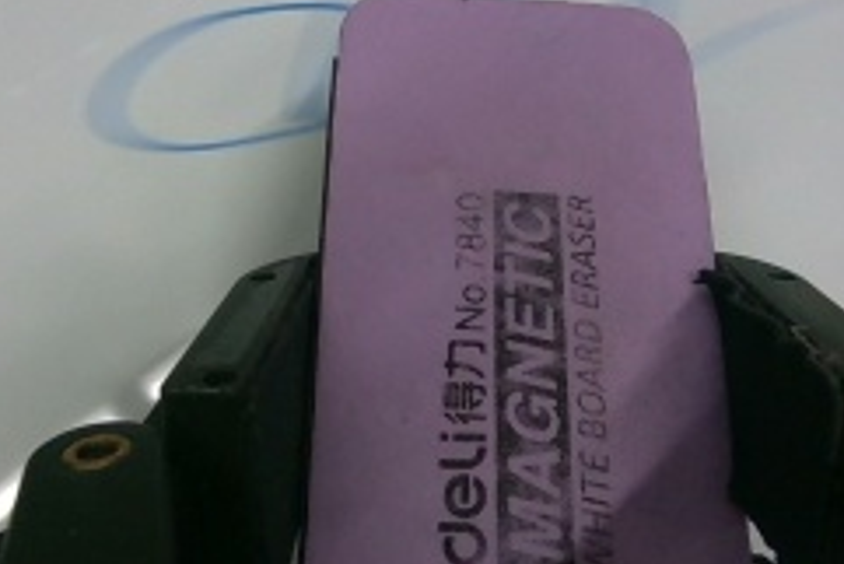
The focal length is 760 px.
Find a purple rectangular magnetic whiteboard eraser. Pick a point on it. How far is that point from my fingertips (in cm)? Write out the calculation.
Where the fingertips would meet: pixel (506, 338), depth ≈ 11.4 cm
Purple rectangular magnetic whiteboard eraser: pixel (527, 551), depth ≈ 7.6 cm
Ahead = object depth − fingertip depth = 7.6 − 11.4 = -3.8 cm
Right of the fingertips ≈ -0.1 cm
Down from the fingertips ≈ 1.9 cm
Distance = √(ahead² + right² + down²) = √((-3.8)² + (-0.1)² + 1.9²) = 4.2 cm
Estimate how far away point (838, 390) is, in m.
0.066
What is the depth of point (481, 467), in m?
0.078
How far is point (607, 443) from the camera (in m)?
0.080
